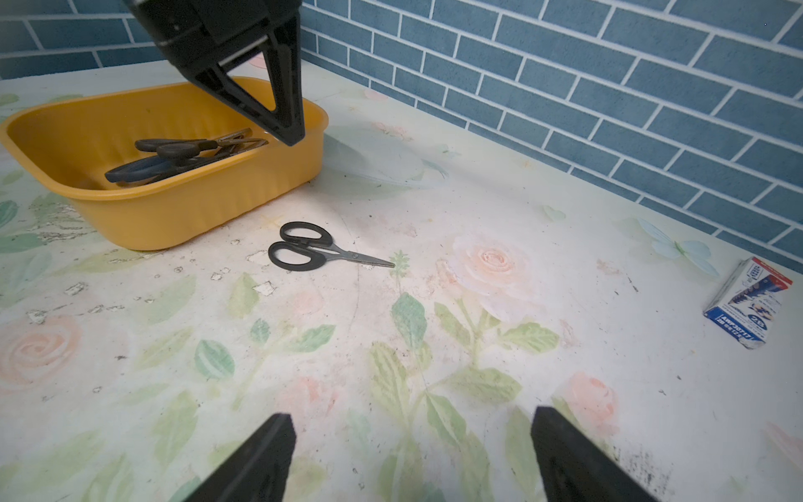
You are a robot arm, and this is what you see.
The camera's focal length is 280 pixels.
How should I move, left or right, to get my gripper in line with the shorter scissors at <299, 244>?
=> Should be left.
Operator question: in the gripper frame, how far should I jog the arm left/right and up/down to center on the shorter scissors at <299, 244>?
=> The gripper should go 10.8 centimeters to the left and 2.5 centimeters down.
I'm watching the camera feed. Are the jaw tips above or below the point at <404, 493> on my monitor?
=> The jaw tips appear above the point at <404, 493> in the camera image.
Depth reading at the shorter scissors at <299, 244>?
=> It's about 28.1 centimeters away.
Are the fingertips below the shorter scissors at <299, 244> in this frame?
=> Yes.
